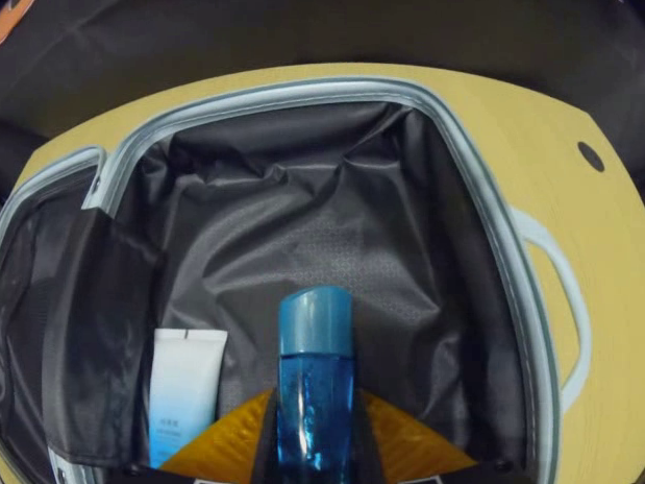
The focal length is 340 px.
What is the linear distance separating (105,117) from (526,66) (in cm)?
69.6

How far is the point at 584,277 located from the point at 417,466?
28.9 centimetres

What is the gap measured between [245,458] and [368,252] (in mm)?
201

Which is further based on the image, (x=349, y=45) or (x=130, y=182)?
(x=349, y=45)

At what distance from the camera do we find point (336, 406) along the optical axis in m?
0.108

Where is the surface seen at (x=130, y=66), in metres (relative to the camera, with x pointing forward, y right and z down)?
(0.385, -0.273, -0.308)

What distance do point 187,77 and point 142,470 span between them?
55.8 centimetres

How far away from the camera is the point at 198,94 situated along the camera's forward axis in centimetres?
42.3

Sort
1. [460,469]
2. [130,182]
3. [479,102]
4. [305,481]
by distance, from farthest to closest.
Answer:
[479,102] > [130,182] > [305,481] > [460,469]

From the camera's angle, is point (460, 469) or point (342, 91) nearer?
point (460, 469)

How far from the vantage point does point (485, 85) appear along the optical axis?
416 mm

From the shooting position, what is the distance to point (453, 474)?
0.063 meters

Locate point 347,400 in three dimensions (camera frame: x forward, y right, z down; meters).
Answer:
(0.112, 0.010, 0.064)

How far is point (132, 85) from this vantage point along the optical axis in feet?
1.388

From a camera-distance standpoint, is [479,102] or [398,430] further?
[479,102]

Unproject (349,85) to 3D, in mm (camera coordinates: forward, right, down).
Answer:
(250, 23, -144)

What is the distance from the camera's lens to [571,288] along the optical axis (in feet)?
0.822

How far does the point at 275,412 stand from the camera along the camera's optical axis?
115 millimetres

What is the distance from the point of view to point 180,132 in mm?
271

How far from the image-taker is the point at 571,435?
18.2cm

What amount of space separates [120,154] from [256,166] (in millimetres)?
124

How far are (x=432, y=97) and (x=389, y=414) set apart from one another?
24.8 cm

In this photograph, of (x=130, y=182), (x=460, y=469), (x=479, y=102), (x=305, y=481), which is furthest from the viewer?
(x=479, y=102)
